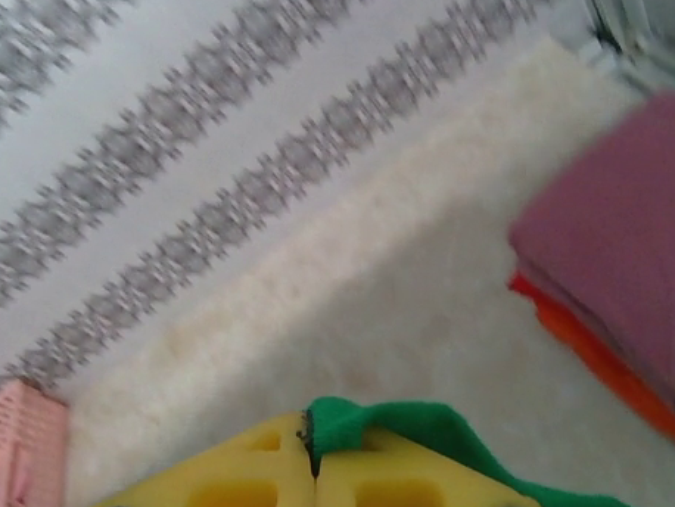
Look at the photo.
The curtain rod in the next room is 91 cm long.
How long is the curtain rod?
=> 91 cm
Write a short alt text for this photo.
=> A yellow gripper with green fabric above a pale surface, with folded mauve and orange cloth to the right.
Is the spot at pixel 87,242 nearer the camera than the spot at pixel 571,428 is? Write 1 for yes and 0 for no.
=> 0
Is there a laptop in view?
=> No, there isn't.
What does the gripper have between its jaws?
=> A piece of green fabric
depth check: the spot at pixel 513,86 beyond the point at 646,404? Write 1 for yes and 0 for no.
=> 1
